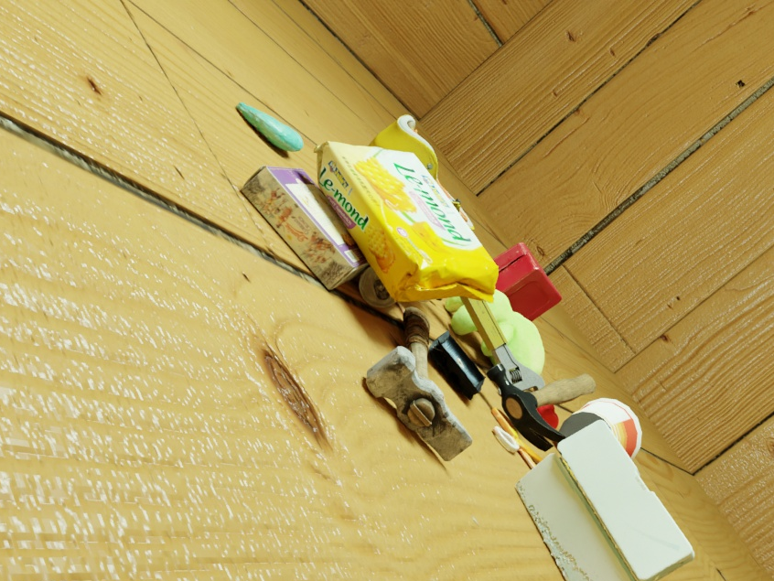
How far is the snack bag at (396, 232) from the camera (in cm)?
101.0
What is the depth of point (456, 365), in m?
1.101
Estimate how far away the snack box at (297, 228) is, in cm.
97.4
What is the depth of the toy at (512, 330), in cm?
136.9
